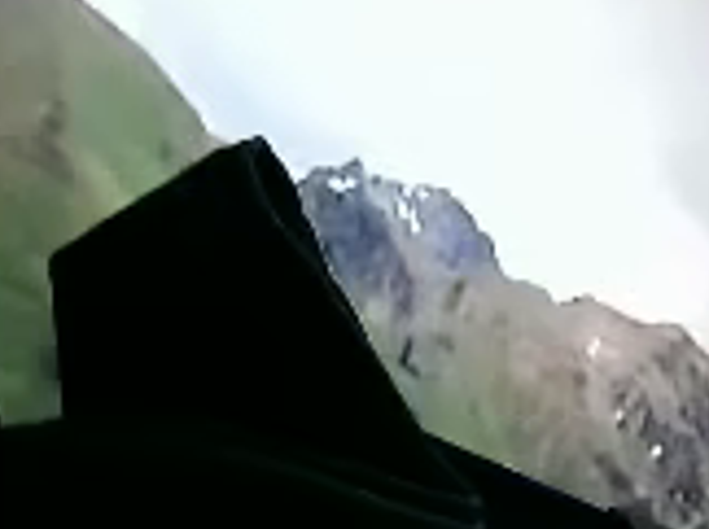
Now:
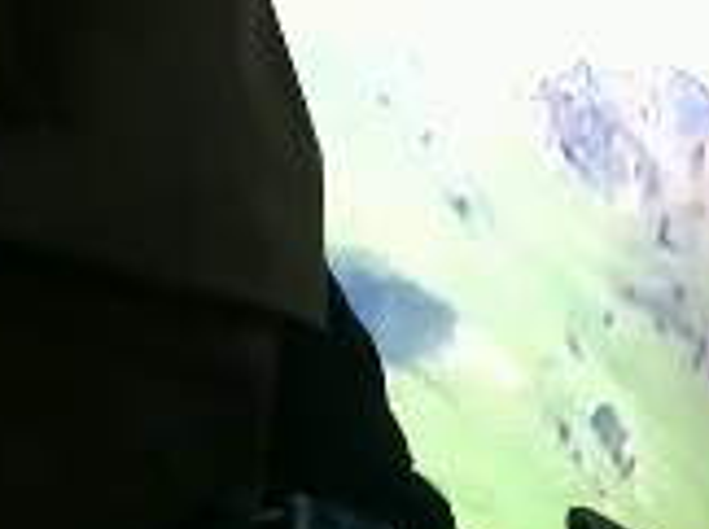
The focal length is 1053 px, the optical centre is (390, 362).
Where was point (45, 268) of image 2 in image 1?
out of view
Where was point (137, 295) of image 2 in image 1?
out of view
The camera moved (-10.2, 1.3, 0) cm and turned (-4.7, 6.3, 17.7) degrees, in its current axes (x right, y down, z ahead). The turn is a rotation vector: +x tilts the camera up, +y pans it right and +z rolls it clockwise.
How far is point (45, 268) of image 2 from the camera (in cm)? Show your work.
In image 1: out of view, so can't triangulate
Depth by eye ≈ 15.0 cm
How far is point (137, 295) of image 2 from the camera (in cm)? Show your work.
In image 1: out of view, so can't triangulate
Depth by eye ≈ 15.8 cm
